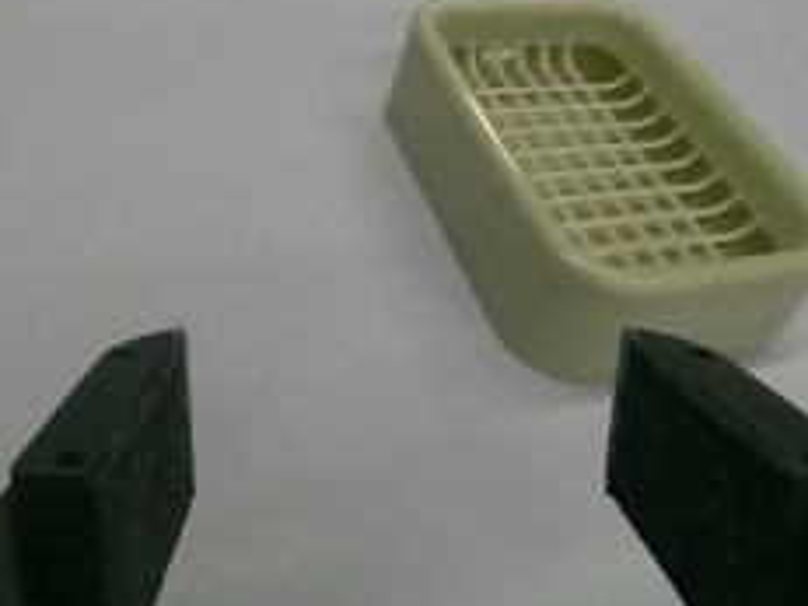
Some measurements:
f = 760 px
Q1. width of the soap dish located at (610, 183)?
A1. Best guess: 13.1 cm.

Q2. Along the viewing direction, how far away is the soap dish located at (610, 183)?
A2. Somewhere near 21.2 cm.

